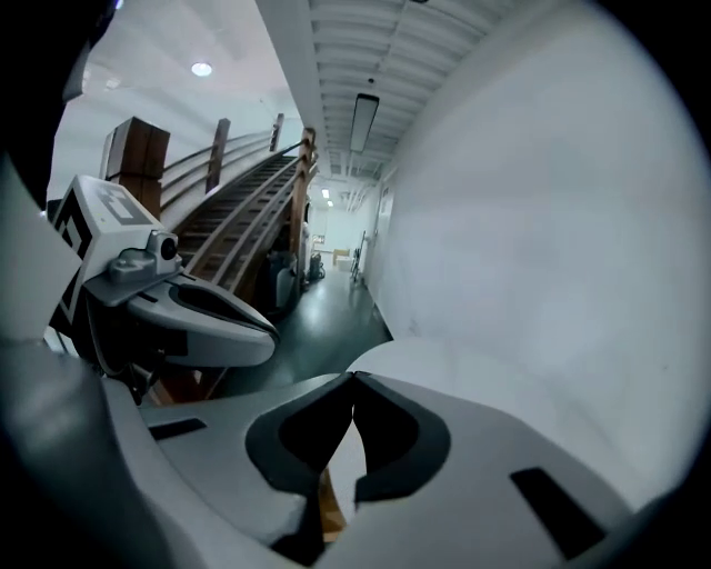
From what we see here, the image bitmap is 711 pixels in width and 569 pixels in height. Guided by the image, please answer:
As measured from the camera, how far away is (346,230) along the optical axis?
170.07 inches

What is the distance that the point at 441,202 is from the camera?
1.055 m

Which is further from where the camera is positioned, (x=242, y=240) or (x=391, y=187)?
(x=391, y=187)

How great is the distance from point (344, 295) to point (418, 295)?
1797mm

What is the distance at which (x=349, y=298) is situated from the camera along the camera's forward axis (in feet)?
9.305

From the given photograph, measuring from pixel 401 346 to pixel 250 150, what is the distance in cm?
434.3

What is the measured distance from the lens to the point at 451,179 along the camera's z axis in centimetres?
93.0

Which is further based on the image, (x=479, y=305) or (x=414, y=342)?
(x=479, y=305)

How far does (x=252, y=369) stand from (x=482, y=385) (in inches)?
55.62

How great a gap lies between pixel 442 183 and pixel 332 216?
364.0cm

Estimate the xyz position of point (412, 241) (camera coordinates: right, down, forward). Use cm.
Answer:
(56.1, -43.8, 152.5)

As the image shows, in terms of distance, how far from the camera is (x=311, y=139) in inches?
72.64

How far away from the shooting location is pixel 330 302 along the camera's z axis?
8.409ft

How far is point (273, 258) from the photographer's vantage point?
1554 millimetres

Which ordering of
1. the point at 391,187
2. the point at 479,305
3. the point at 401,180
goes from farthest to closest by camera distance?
1. the point at 391,187
2. the point at 401,180
3. the point at 479,305

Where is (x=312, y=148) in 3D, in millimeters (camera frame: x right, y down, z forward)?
(-616, -2041, 1986)

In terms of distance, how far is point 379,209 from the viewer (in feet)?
10.523

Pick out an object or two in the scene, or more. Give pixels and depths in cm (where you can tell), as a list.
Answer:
- tall curved white wall [533, 222]
- wide wooden staircase [239, 201]
- dark polished floor [322, 300]: 259.0 cm
- ribbed ceiling [346, 43]
